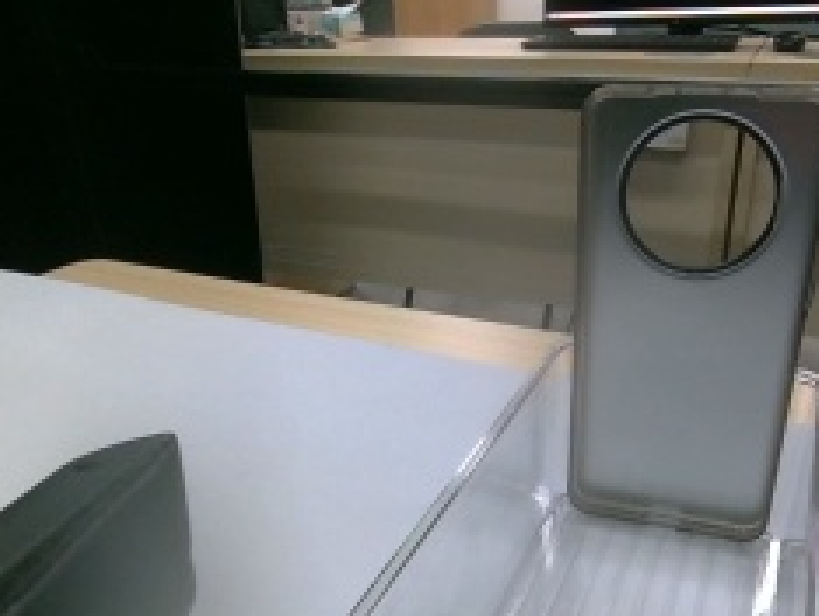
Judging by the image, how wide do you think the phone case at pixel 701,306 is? 80 mm
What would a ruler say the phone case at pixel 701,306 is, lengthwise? 163 mm
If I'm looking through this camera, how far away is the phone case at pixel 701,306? 266 mm
